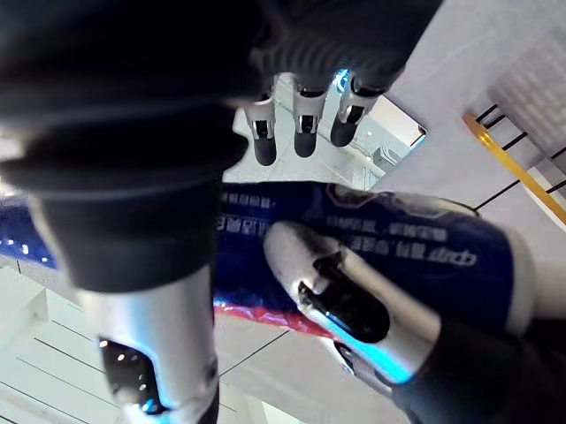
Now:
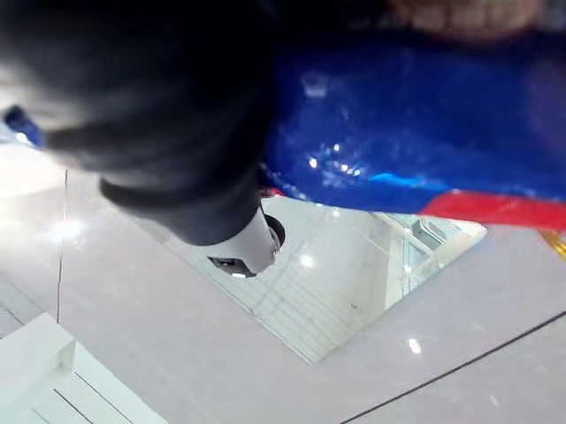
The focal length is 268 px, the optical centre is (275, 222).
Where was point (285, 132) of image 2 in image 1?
moved
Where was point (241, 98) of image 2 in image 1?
moved
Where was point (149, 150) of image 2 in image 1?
moved
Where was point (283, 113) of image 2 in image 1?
moved
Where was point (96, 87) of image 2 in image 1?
on the gripper
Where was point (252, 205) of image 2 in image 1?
on the gripper
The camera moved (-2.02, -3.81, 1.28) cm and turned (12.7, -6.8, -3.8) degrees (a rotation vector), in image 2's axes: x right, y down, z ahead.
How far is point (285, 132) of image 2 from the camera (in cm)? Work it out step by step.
Match in image 1: it moved, so can't triangulate
Depth by eye ≈ 7.7 cm
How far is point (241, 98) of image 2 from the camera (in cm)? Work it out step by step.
Match in image 1: it moved, so can't triangulate
Depth by eye ≈ 6.7 cm
